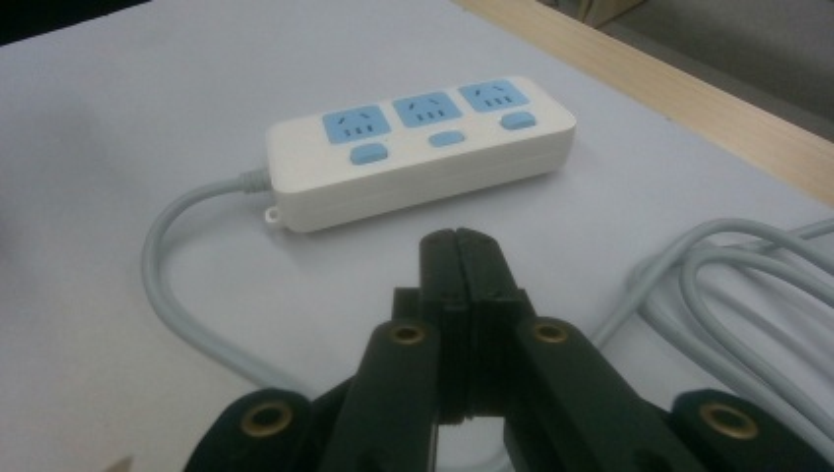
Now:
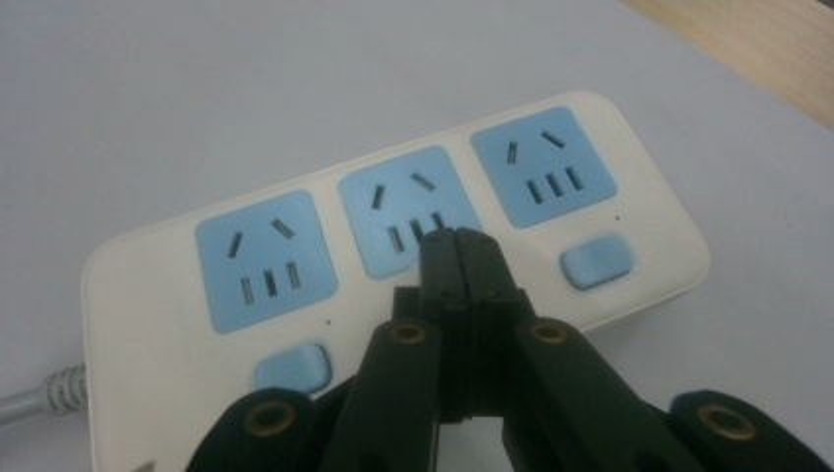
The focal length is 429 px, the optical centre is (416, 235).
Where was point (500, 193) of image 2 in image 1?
[471, 104]
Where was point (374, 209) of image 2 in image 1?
[410, 110]
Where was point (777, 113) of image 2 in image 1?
[632, 102]
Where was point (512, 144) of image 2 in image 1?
[477, 90]
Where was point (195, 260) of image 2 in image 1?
[322, 126]
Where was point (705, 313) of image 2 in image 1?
[587, 182]
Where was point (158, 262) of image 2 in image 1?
[303, 128]
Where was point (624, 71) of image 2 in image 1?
[547, 83]
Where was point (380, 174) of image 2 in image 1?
[413, 99]
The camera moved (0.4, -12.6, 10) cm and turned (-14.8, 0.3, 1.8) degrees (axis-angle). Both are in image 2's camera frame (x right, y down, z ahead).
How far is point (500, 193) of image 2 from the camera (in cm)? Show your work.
Match in image 1: (471, 104)
Lens distortion: small
Without the rotation = (471, 104) rotated by (14.8, -0.3, -1.8) degrees = (469, -33)
Parallax in y = -33 − 193 = -226 px
Pixels from centre = -33 − 235 = -268 px
Depth = (focal length × move down − pixels from centre × move ahead) ÷ parallax = (429 × (-12.6) − (-268) × 10) ÷ (-226) = (-5405.4 − (-2680)) ÷ (-226) = -2725.4 ÷ (-226) = 12.1 cm
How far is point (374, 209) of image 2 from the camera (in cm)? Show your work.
Match in image 1: (410, 110)
Lens distortion: small
Without the rotation = (410, 110) rotated by (14.8, -0.3, -1.8) degrees = (401, -23)
Parallax in y = -23 − 209 = -232 px
Pixels from centre = -23 − 235 = -258 px
Depth = (focal length × move down − pixels from centre × move ahead) ÷ parallax = (429 × (-12.6) − (-258) × 10) ÷ (-232) = (-5405.4 − (-2580)) ÷ (-232) = -2825.4 ÷ (-232) = 12.2 cm
